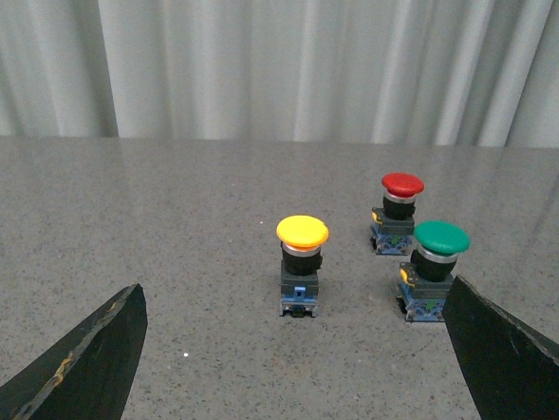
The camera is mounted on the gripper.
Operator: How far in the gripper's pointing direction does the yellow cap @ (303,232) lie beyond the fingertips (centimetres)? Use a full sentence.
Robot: Measured along the approach axis, the fingertips are short of the yellow cap @ (303,232) by 15.5 centimetres.
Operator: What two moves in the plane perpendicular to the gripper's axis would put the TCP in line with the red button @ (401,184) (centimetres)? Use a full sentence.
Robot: In the gripper frame, pointing the fingers straight at the red button @ (401,184) calls for a shift of 12.5 centimetres right and 8.4 centimetres down.
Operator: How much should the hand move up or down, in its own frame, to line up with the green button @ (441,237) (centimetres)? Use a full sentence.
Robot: The up/down offset of the green button @ (441,237) from the tool axis, in the gripper's own frame, is 8.5 centimetres down.
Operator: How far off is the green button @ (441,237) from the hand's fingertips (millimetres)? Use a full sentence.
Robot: The separation between the fingertips and the green button @ (441,237) measures 214 millimetres.
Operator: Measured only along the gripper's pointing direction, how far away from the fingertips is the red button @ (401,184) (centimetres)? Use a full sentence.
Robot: Measured along the approach axis, the fingertips are short of the red button @ (401,184) by 23.5 centimetres.
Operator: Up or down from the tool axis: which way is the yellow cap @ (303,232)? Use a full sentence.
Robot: For pointing at the yellow cap @ (303,232), the required vertical shift in the tool frame is down.
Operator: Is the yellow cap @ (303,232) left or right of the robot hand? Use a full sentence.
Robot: Relative to the gripper, the yellow cap @ (303,232) is on the right.
